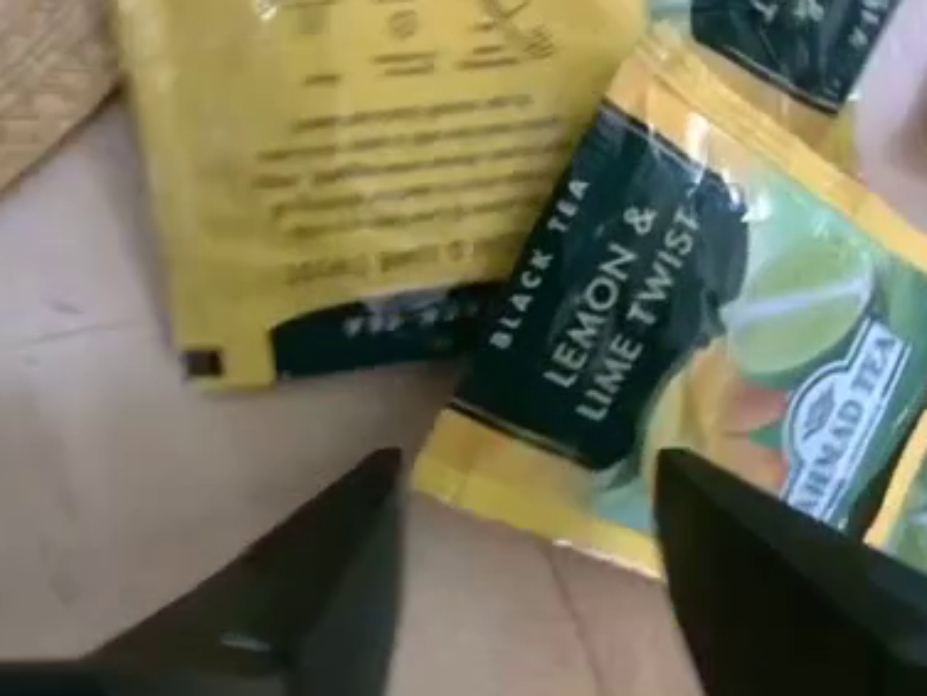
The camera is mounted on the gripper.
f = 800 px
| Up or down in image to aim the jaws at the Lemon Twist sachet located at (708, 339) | up |
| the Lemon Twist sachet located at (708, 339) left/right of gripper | right |
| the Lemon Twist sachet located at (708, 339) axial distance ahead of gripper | 0.010 m |
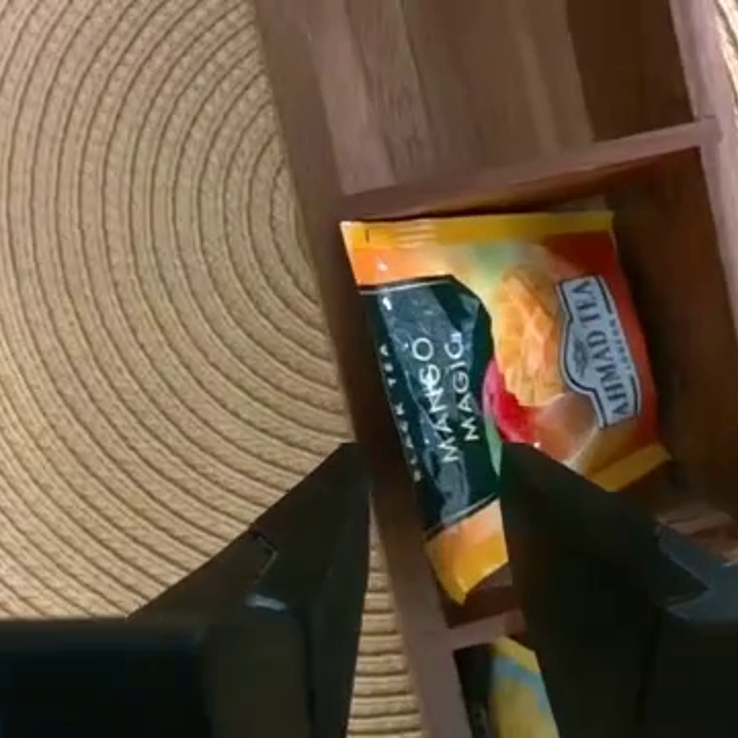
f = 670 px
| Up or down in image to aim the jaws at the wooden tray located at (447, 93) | up |
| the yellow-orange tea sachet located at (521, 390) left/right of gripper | right |
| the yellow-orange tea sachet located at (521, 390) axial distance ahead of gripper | 0.024 m |
